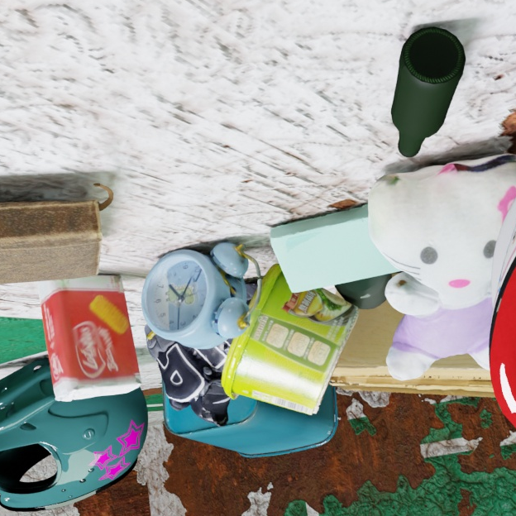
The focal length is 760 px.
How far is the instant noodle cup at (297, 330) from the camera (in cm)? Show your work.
Endpoints: (280, 268), (227, 395)
Physical span ≈ 13.7 cm
Span in the image = √((280 − 227)² + (395 − 268)²) = 138 px
Depth = focal length × physical span / span in the image = 760 × 13.7 / 138 = 75.4 cm
